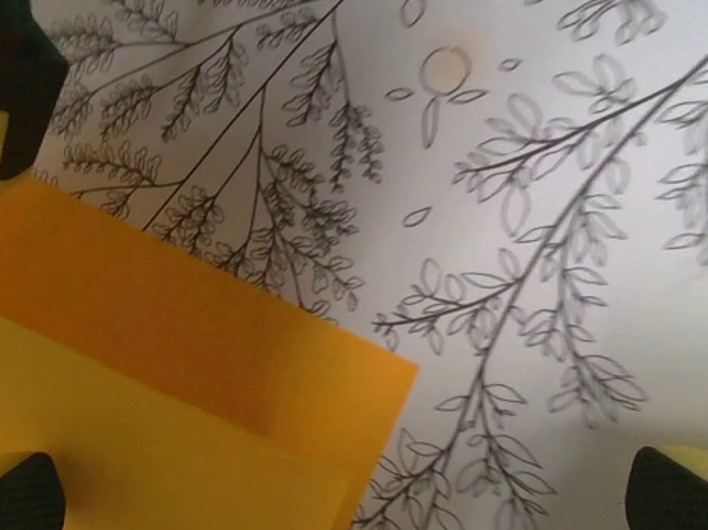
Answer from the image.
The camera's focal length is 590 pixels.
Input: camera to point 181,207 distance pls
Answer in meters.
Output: 0.127 meters
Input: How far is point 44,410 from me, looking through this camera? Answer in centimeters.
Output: 9.8 centimeters
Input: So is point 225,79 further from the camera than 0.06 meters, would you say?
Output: yes
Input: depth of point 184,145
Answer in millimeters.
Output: 127 millimeters
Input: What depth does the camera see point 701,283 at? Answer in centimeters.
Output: 10.0 centimeters
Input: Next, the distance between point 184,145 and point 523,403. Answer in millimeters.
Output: 86 millimeters
